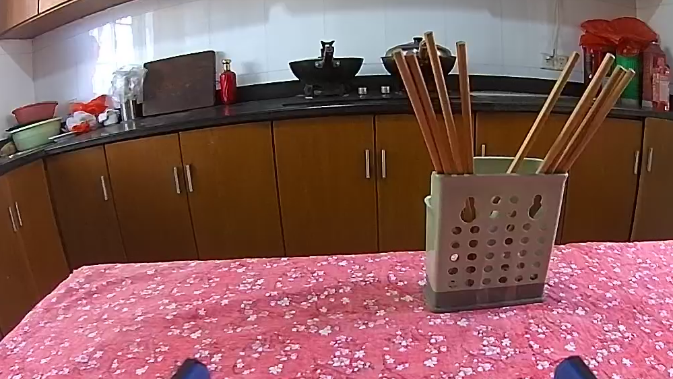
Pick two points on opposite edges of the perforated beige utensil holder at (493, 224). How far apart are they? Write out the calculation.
Physical size ≈ 15.7 cm
Edge pixels: (494, 306), (496, 157)
Size in the image = sqrt((496 - 494)^2 + (306 - 157)^2) = 149 px
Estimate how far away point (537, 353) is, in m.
0.343
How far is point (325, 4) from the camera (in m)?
1.782
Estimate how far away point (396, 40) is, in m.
1.875
